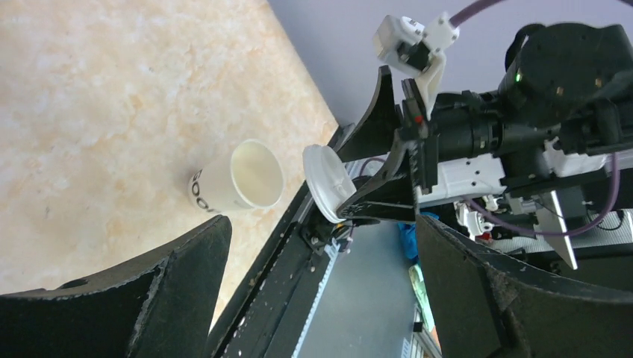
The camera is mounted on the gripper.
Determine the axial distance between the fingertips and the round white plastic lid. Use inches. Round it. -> 5 inches
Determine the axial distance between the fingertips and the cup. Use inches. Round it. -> 6 inches
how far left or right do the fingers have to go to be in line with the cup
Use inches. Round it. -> 5 inches left
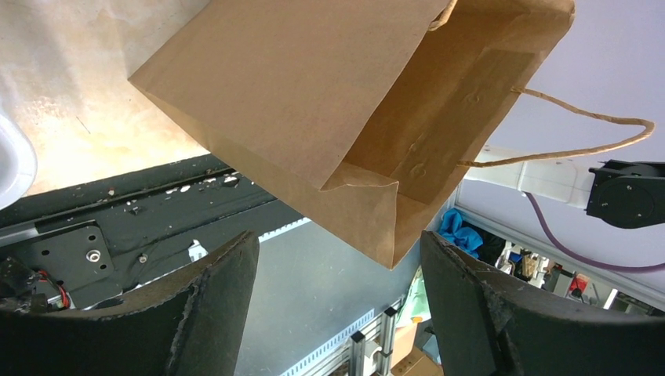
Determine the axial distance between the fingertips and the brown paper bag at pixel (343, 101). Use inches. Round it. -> 2 inches
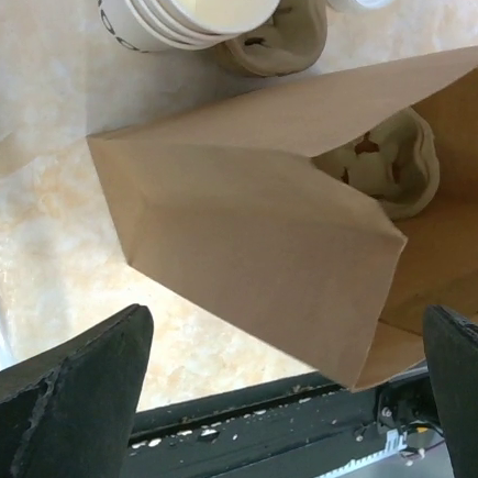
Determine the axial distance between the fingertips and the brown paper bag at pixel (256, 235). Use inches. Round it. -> 3 inches
